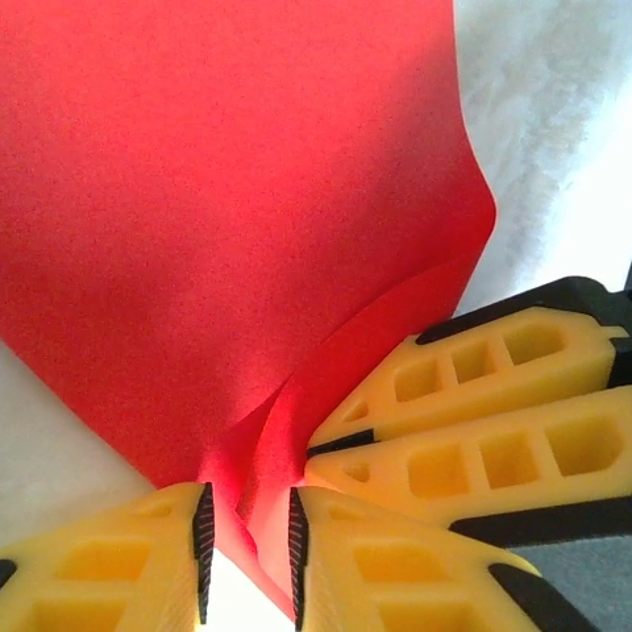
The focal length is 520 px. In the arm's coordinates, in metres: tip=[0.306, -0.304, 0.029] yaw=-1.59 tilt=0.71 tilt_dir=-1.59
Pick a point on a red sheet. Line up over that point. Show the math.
Red sheet: at (165, 191)
Spot straight below the gripper: (209, 470)
Offset right in the image ≈ -0.006 m
Offset up in the image ≈ 0.055 m
Image right, in the arm's axes = (cos(yaw), sin(yaw)) = (cos(-1.59), sin(-1.59)) = (-0.019, -1.000)
Image up, in the arm's axes = (-sin(yaw), cos(yaw)) = (1.000, -0.019)
Move = offset right × image right + offset up × image up = -0.006 × (-0.019, -1.000) + 0.055 × (1.000, -0.019) = (0.055, 0.005) m
New position = tip + move = (0.306, -0.304) + (0.055, 0.005) = (0.361, -0.299) m
Distance to move = √(0.055² + 0.005²) = 0.055 m
Lined up to begin with (within 0.02 m)? 0.055 ≥ 0.02, so no
